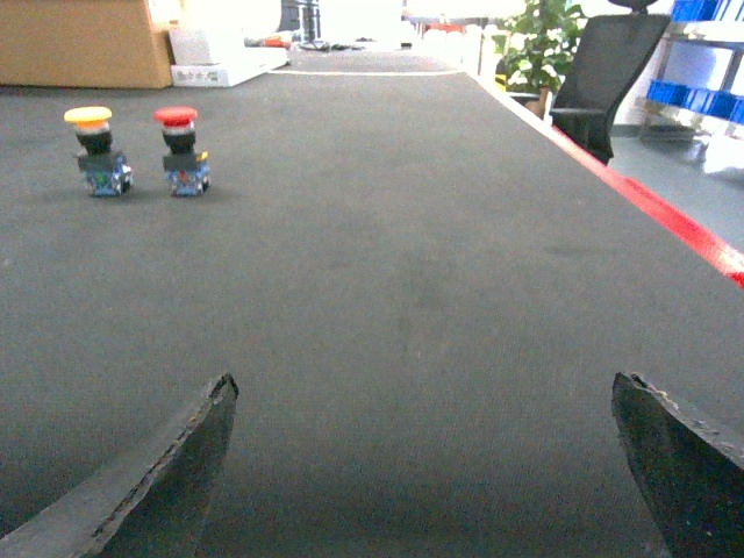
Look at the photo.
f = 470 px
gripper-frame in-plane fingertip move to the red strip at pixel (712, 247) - Right by 10.2 in; down by 3.6 in.
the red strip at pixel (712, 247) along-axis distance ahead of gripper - 10.9 in.
